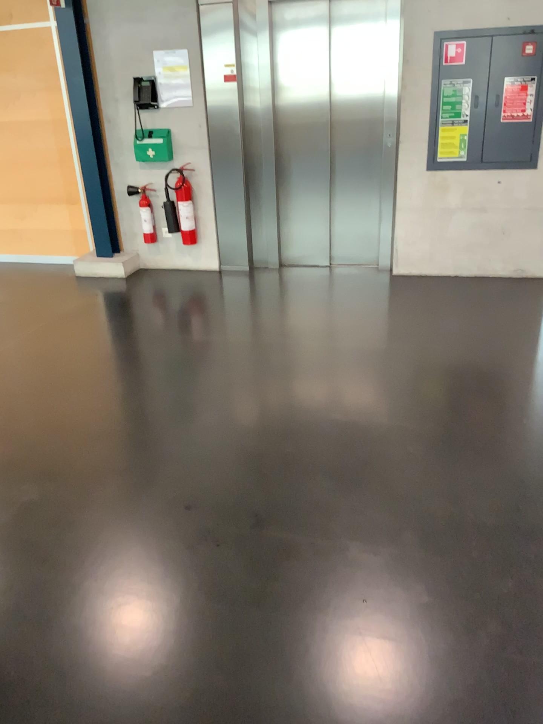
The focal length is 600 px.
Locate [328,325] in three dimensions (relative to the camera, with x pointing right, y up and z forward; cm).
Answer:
(39, 20, 411)

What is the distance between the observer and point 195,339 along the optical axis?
157 inches

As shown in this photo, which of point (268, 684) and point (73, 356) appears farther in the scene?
point (73, 356)

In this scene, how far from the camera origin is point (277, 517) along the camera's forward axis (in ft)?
7.64

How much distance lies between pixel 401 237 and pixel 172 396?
2.63 metres

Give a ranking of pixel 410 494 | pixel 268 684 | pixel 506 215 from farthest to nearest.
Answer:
pixel 506 215 → pixel 410 494 → pixel 268 684

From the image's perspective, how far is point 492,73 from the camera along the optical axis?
171 inches

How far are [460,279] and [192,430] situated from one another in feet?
9.57

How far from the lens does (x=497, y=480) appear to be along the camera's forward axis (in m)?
2.47

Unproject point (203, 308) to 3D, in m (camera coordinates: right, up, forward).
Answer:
(-0.50, 0.34, 4.53)

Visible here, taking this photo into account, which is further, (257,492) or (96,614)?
(257,492)

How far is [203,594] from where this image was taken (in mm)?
1992

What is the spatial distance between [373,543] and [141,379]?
5.95ft

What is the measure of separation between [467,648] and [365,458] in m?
1.00

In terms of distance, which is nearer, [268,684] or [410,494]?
[268,684]

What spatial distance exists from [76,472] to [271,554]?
1.02 meters

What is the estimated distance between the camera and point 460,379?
3.28m

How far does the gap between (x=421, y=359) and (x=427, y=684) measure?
2.13m

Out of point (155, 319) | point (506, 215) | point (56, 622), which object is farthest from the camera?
point (506, 215)

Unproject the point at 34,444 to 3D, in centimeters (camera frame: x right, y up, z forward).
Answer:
(-113, -43, 289)

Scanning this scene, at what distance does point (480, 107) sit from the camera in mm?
4438

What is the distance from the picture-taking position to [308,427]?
2.93 meters

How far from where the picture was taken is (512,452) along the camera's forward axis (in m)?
2.64
